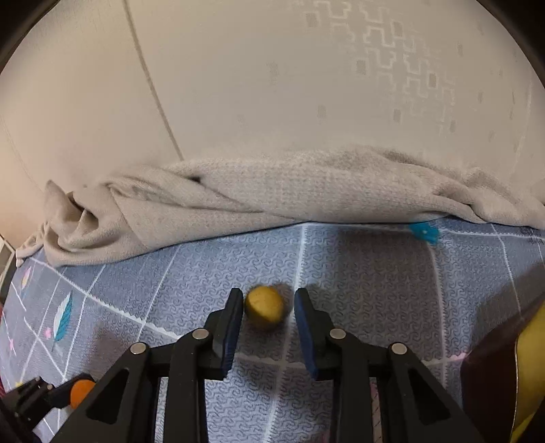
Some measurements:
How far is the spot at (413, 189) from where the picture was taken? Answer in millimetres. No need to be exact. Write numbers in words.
one hundred twenty millimetres

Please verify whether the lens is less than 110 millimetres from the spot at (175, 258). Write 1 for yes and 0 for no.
0

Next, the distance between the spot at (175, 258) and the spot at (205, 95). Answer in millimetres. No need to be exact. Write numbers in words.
one hundred thirty-eight millimetres

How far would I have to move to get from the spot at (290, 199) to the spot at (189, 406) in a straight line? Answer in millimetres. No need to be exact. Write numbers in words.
one hundred twenty-eight millimetres

